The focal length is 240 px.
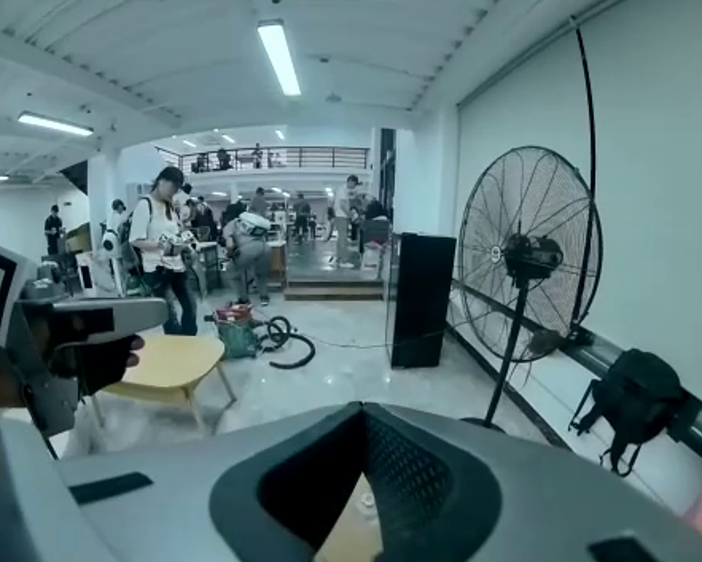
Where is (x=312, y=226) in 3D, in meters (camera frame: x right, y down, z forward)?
(-0.719, -1.017, 4.465)

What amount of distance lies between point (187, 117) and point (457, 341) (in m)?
5.196

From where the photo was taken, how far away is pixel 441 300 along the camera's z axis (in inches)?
68.24

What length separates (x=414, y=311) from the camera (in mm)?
1754

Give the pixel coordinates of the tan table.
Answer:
[341, 545]

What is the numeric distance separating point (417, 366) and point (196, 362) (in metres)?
1.607

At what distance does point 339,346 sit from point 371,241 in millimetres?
2358

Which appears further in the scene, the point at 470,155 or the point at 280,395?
the point at 470,155

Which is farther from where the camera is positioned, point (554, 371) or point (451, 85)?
point (451, 85)

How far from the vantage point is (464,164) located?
8.104 feet

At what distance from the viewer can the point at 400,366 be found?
1894 mm

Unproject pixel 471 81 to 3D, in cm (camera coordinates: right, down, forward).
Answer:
(121.3, -209.0, 192.7)

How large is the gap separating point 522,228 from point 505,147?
1.517 meters

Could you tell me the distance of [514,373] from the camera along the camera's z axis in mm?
1437

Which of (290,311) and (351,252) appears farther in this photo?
(351,252)

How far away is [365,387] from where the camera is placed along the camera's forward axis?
167.7cm

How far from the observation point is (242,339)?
1.974 metres

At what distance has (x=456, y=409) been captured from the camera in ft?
4.613
